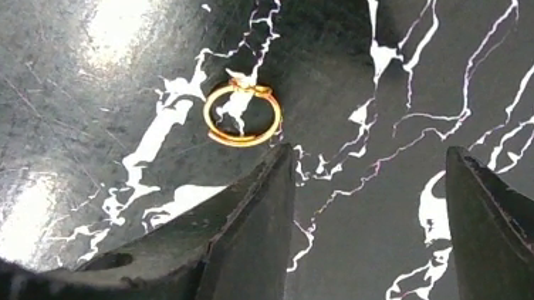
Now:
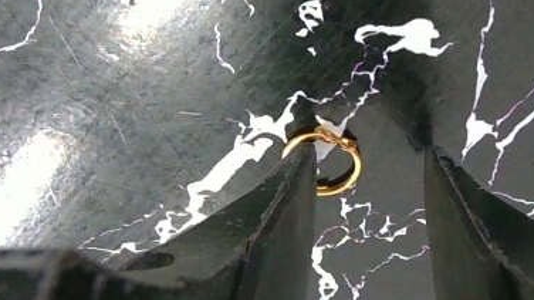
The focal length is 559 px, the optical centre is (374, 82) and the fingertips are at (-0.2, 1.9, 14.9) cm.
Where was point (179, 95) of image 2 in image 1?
[91, 73]
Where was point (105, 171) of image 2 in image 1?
[40, 160]
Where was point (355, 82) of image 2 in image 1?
[255, 31]
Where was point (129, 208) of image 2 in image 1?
[73, 192]
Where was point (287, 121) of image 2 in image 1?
[201, 80]
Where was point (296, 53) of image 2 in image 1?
[192, 12]
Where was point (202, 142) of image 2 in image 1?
[125, 115]
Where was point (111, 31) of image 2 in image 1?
[9, 22]
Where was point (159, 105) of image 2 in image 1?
[75, 87]
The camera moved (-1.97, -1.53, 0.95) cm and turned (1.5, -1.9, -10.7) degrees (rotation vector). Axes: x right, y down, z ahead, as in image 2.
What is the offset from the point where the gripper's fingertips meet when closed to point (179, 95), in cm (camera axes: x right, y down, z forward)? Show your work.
Match in image 1: (91, 73)
Lens distortion: small
Corrected for the turn = (91, 73) rotated by (-1.5, 1.9, 10.7) degrees = (119, 38)
Shift in x = 119 - 179 = -60 px
Pixels from centre = 119 - 374 = -255 px
Depth = (focal length × move right - pixels from centre × move ahead) / shift = (559 × (-1.97) - (-255) × 0.95) / (-60) = (-1101.23 - (-242.25)) / (-60) = -858.98 / (-60) = 14.3 cm
Right of the camera = (x - centre x) × depth / focal length = (179 - 374) × 14.3 / 559 = -5.0 cm
Down from the camera = (y - centre y) × depth / focal length = (95 - 82) × 14.3 / 559 = 0.3 cm
Offset = (right, down, depth) - fingertips = (-5.0, 0.3, 14.3) - (-0.2, 1.9, 14.9) = (-4.8, -1.6, -0.6) cm
Would closing now pinch that exact spot? maybe
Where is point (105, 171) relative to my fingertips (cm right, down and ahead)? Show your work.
Match in image 1: (40, 160)
Lens distortion: small
Corrected for the turn = (40, 160) rotated by (-1.5, 1.9, 10.7) degrees = (54, 113)
Shift in y = 113 - 171 = -58 px
Pixels from centre = 113 - 82 = 31 px
Depth = (focal length × move down - pixels from centre × move ahead) / shift = (559 × (-1.53) - 31 × 0.95) / (-58) = (-855.27 - 29.45) / (-58) = -884.72 / (-58) = 15.3 cm
Right of the camera = (x - centre x) × depth / focal length = (105 - 374) × 15.3 / 559 = -7.4 cm
Down from the camera = (y - centre y) × depth / focal length = (171 - 82) × 15.3 / 559 = 2.4 cm
Offset = (right, down, depth) - fingertips = (-7.4, 2.4, 15.3) - (-0.2, 1.9, 14.9) = (-7.2, 0.5, 0.4) cm
Would closing now pinch that exact spot? no
